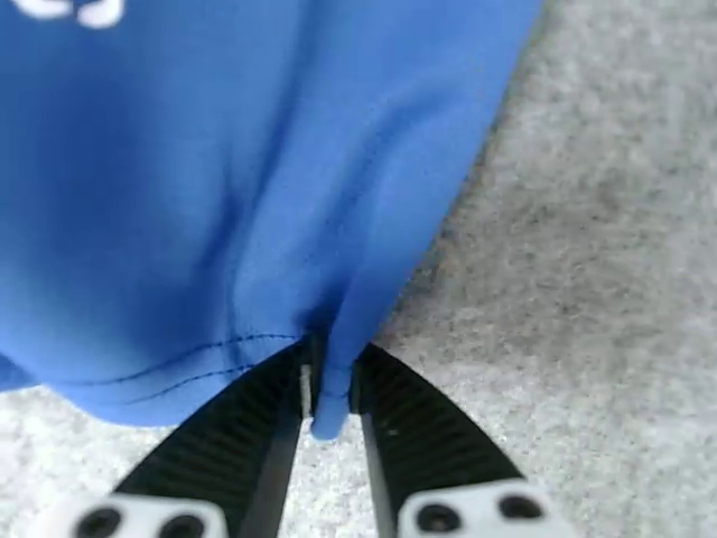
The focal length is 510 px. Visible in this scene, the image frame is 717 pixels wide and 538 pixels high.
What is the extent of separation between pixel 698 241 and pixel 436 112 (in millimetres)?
63

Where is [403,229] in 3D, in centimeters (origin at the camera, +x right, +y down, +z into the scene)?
(1.2, -0.7, 10.9)

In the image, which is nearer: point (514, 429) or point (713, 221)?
point (713, 221)

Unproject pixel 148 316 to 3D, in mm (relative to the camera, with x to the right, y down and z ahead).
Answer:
(-46, 12, 119)

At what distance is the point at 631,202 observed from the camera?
0.349 ft

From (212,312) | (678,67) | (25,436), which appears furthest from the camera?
(25,436)

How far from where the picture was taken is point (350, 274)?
0.370 ft

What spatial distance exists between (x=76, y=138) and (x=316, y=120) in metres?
0.05

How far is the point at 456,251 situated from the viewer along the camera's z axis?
113 mm

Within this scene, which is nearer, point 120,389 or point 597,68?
point 597,68

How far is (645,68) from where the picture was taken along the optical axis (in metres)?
0.10

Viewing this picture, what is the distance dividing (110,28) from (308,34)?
0.04 meters

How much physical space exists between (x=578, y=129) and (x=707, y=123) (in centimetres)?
2.5

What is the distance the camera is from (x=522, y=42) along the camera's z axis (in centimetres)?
9.6

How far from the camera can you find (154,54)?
10.0 centimetres

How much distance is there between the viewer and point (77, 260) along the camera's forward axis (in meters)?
0.11

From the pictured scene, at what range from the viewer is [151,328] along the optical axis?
0.394ft

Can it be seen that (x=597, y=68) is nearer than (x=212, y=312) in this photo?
Yes

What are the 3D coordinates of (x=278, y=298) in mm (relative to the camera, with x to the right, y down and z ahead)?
(-16, 8, 116)

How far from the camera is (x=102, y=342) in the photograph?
119 millimetres

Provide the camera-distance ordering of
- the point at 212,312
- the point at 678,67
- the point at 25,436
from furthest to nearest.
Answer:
the point at 25,436 → the point at 212,312 → the point at 678,67

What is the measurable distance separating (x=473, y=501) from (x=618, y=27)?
3.45 inches

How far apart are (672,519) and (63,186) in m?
0.17
